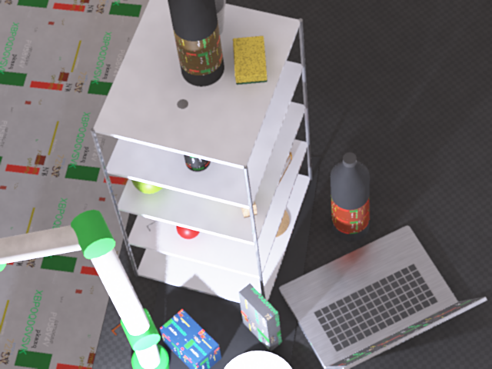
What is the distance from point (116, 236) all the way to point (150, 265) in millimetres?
832

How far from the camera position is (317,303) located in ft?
10.988

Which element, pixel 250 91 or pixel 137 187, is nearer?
pixel 250 91

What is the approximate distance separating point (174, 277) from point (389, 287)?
1.647 feet

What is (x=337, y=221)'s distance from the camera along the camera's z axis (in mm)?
3379

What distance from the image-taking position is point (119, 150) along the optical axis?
9.958 ft

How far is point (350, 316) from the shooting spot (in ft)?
10.911

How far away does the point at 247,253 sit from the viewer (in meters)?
3.252

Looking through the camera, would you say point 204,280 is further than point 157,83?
Yes

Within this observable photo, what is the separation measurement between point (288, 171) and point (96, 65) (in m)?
1.381

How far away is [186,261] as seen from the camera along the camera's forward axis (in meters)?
3.432

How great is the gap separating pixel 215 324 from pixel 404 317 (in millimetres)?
435

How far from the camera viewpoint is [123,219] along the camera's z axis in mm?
4277

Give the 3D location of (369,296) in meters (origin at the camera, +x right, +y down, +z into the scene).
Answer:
(0.284, 0.258, 3.349)

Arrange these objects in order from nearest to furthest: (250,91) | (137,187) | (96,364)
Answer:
(250,91), (137,187), (96,364)

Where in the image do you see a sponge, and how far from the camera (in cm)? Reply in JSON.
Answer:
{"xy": [250, 60], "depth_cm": 289.8}

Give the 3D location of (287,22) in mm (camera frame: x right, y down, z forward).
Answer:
(84, -331, 2973)

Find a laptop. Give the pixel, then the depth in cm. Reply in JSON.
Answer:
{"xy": [371, 300], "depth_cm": 334.3}

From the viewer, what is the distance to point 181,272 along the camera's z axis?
3.418m
